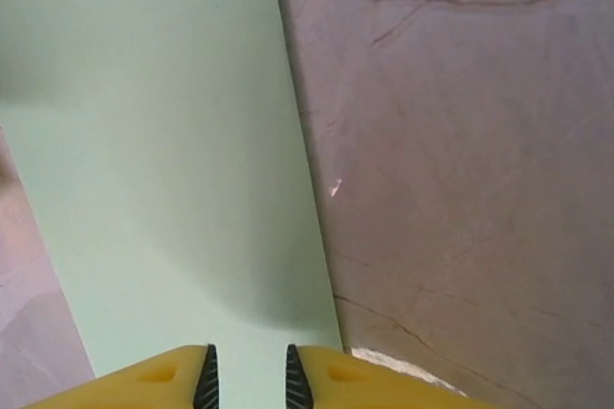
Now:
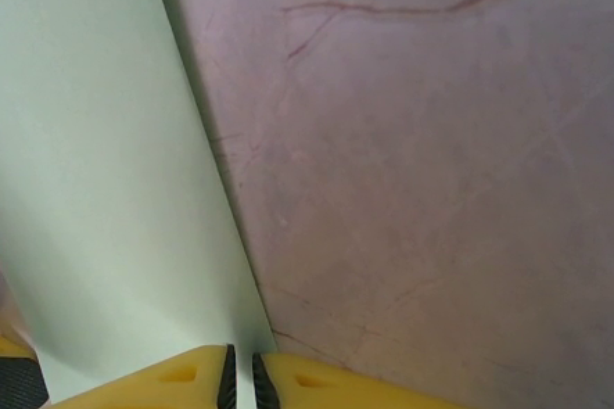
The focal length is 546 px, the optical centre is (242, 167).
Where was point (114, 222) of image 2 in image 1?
[176, 196]
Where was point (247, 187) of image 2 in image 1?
[318, 160]
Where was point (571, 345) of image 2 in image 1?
[612, 290]
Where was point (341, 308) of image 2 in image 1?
[399, 268]
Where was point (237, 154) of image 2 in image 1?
[312, 129]
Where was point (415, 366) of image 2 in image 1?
[465, 319]
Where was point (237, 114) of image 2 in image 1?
[317, 93]
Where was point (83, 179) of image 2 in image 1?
[149, 156]
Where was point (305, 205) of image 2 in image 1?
[374, 175]
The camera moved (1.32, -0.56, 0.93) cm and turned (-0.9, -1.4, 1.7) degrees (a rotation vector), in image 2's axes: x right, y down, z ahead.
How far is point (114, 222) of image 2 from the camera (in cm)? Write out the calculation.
In image 1: (176, 196)
Lens distortion: small
Corrected for the turn = (176, 196) rotated by (0.9, 1.4, -1.7) degrees = (190, 189)
Parallax in x = 190 - 114 = 76 px
Pixels from centre = 190 - 242 = -52 px
Depth = (focal length * move right - pixels from centre * move ahead) / parallax = (546 * 1.32 - (-52) * 0.93) / 76 = (720.72 - (-48.36)) / 76 = 769.08 / 76 = 10.1 cm
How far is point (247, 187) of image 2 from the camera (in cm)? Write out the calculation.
In image 1: (318, 160)
Lens distortion: small
Corrected for the turn = (318, 160) rotated by (0.9, 1.4, -1.7) degrees = (331, 149)
Parallax in x = 331 - 247 = 84 px
Pixels from centre = 331 - 242 = 89 px
Depth = (focal length * move right - pixels from centre * move ahead) / parallax = (546 * 1.32 - 89 * 0.93) / 84 = (720.72 - 82.77) / 84 = 637.95 / 84 = 7.6 cm
